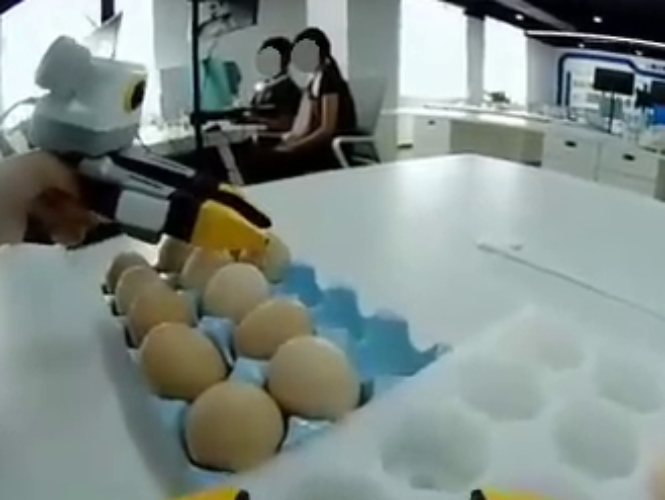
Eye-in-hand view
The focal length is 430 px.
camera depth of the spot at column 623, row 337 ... 26 centimeters
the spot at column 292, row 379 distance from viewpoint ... 17 centimeters
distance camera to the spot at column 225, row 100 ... 179 centimeters
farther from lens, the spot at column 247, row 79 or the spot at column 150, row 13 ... The spot at column 247, row 79
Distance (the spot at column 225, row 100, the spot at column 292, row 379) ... 184 centimeters
